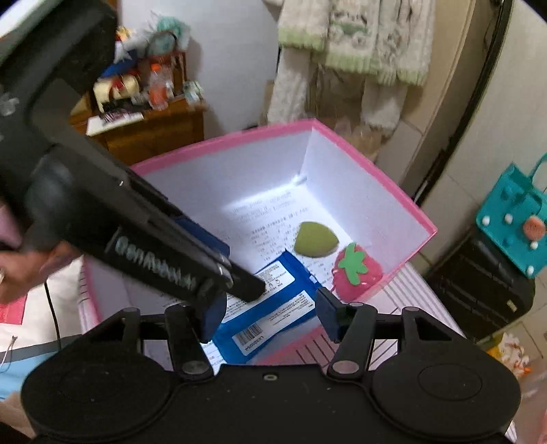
Q1. Tell me the distance from the viewpoint to the spot at pixel (149, 139).
A1. About 83.2 centimetres.

Q2. How far does the spot at pixel (116, 146) lie from the point of view of this shot?
A2. I'd say 78.1 centimetres.

Q3. Checking: how far is the spot at pixel (223, 286) from the spot at pixel (116, 146)?
A3. Close to 94.3 centimetres.

Q4. checking depth order, the spot at pixel (223, 286) or the spot at pixel (383, 352) nearer the camera?
A4. I'd say the spot at pixel (223, 286).

Q5. Tell me how far it is between the spot at pixel (149, 139) and the spot at pixel (127, 329).
A5. 94.8 centimetres or so.

